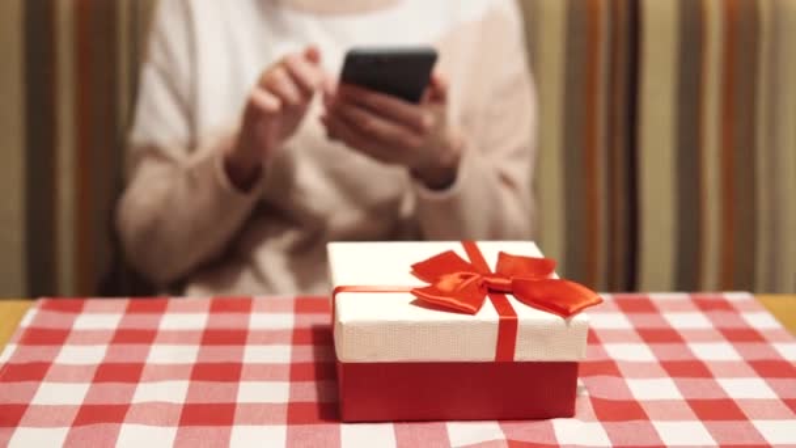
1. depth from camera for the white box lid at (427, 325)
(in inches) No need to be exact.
It's roughly 43 inches from the lens.
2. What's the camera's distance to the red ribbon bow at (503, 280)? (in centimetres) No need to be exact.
About 114 centimetres from the camera.
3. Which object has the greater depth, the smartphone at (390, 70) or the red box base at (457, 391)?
The smartphone is further.
